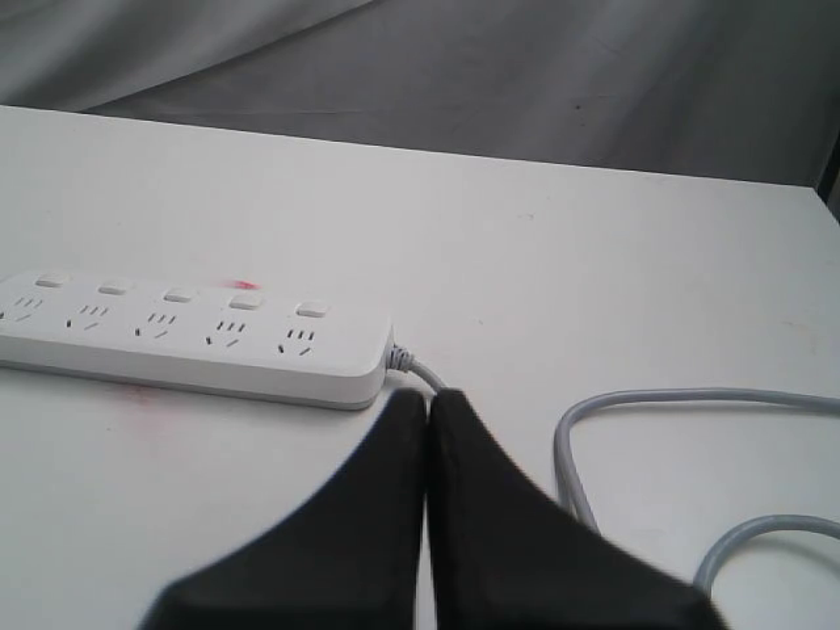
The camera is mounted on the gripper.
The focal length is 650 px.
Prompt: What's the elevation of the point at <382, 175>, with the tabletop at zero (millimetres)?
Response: 0

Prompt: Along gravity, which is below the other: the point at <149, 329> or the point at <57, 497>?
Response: point at <57, 497>

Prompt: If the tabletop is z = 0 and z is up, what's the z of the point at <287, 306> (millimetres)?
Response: 29

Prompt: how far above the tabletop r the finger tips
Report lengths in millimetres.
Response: 171

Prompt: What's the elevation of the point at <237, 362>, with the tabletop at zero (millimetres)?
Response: 25

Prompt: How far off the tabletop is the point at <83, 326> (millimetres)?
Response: 24

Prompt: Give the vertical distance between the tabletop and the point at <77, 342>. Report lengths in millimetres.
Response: 22

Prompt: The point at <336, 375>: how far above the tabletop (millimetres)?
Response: 25

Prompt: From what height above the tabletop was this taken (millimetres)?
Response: 266

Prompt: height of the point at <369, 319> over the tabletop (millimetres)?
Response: 28

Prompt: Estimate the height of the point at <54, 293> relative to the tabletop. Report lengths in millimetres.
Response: 29

